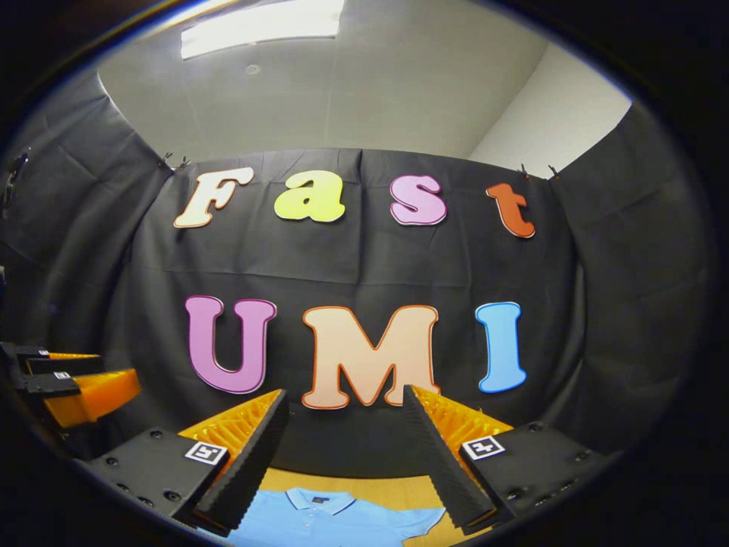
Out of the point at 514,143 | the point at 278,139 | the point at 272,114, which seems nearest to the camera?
the point at 514,143

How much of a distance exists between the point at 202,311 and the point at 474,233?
22.63 inches

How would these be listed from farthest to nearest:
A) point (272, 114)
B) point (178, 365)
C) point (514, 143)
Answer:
point (272, 114) > point (514, 143) > point (178, 365)

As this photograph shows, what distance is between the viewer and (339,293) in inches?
16.99

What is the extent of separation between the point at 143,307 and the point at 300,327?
0.358 metres

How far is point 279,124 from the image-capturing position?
1.126 meters

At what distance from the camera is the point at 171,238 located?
1.268 feet

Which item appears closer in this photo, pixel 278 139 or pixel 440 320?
pixel 440 320

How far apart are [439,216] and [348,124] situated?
3.567 ft

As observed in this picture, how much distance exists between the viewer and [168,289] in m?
0.385

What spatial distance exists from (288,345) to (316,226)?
0.815 ft

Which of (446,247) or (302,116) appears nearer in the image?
(446,247)

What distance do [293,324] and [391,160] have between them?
41.5cm

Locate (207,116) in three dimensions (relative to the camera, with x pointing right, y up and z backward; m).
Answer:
(-0.952, 1.145, -0.969)

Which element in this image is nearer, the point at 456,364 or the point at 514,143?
the point at 456,364

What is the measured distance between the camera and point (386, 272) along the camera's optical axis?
45.0 cm

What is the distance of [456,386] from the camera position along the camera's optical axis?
392mm

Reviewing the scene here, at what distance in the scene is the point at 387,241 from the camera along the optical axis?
449 mm

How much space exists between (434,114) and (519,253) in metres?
1.022

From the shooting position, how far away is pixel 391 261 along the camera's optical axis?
17.80 inches

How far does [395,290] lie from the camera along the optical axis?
437 mm

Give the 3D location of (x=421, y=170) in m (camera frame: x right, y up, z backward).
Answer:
(0.121, 0.242, -0.455)

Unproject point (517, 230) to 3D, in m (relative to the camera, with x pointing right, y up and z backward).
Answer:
(0.354, 0.113, -0.473)
